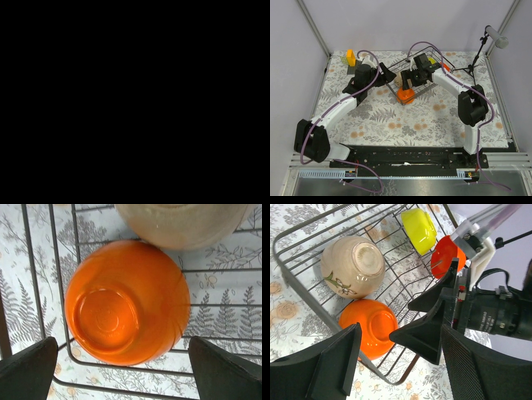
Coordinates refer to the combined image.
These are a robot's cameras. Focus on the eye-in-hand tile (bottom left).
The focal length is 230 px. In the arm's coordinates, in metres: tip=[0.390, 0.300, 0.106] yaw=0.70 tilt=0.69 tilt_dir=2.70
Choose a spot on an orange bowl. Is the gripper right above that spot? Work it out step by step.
Orange bowl: pixel (125, 302)
Going straight down, the gripper lands at: (132, 330)
Gap right in the picture: about -0.005 m
Gap up in the picture: about 0.021 m
Picture right, in the arm's axes = (cos(yaw), sin(yaw)) = (cos(0.70), sin(0.70)) = (0.765, 0.644)
Picture up, in the arm's axes = (-sin(yaw), cos(yaw)) = (-0.644, 0.765)
Move = gap right * picture right + gap up * picture up = -0.005 * (0.765, 0.644) + 0.021 * (-0.644, 0.765) = (-0.017, 0.013) m
Goal = tip + move = (0.390, 0.300) + (-0.017, 0.013) = (0.373, 0.313) m
Length of the move = sqrt((-0.017)^2 + 0.013^2) = 0.021 m
Lined up (within 0.02 m)? 0.021 >= 0.02, so no
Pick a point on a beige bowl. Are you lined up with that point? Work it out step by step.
Beige bowl: pixel (184, 208)
Going straight down, the gripper lands at: (132, 330)
Gap right in the picture: about 0.033 m
Gap up in the picture: about 0.079 m
Picture right, in the arm's axes = (cos(yaw), sin(yaw)) = (cos(0.70), sin(0.70)) = (0.765, 0.644)
Picture up, in the arm's axes = (-sin(yaw), cos(yaw)) = (-0.644, 0.765)
Move = gap right * picture right + gap up * picture up = 0.033 * (0.765, 0.644) + 0.079 * (-0.644, 0.765) = (-0.026, 0.082) m
Goal = tip + move = (0.390, 0.300) + (-0.026, 0.082) = (0.364, 0.382) m
Length of the move = sqrt((-0.026)^2 + 0.082^2) = 0.086 m
Lined up (within 0.02 m)? 0.086 >= 0.02, so no
